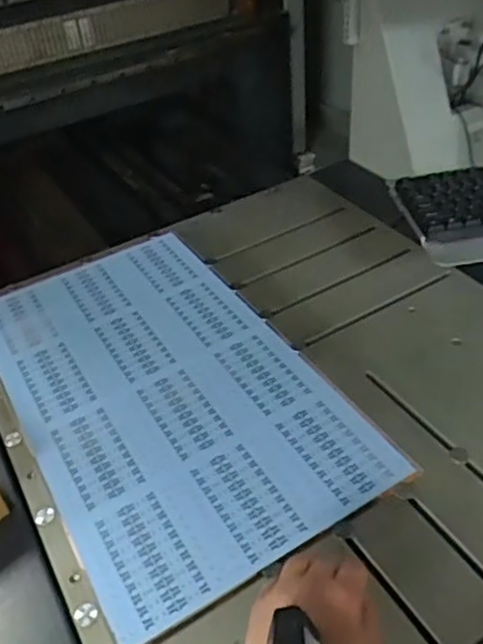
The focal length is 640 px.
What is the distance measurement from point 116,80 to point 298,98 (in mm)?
468

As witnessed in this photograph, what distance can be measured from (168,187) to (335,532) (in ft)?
3.606

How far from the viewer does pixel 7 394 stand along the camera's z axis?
807mm

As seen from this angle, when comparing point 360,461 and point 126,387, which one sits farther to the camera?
point 126,387

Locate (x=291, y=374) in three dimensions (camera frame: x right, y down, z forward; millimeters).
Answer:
(62, 65, 790)

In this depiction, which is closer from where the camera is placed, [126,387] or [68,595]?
[68,595]

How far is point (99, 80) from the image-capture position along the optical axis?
1.245 meters

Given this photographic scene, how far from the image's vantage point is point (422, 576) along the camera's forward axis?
591mm

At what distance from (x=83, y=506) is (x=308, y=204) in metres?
0.626

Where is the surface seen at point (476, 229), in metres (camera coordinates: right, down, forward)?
(0.295, -0.116, 0.796)

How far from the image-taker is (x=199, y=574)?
0.608 meters

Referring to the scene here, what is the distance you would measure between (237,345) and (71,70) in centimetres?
75.0

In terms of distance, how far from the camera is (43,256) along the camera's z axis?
4.338 ft

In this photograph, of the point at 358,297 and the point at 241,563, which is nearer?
the point at 241,563

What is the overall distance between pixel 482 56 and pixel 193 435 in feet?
2.313

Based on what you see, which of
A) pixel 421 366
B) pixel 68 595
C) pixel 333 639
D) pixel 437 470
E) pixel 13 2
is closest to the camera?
pixel 333 639

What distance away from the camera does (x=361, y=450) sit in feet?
2.293

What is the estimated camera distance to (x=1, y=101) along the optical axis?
1208 millimetres

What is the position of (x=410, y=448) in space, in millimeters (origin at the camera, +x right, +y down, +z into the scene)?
(183, 137, 699)

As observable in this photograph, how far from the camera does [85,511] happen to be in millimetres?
666

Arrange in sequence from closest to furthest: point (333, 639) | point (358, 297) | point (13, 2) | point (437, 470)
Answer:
1. point (333, 639)
2. point (437, 470)
3. point (358, 297)
4. point (13, 2)

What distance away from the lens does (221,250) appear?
1000 mm

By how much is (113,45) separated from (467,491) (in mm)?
1080
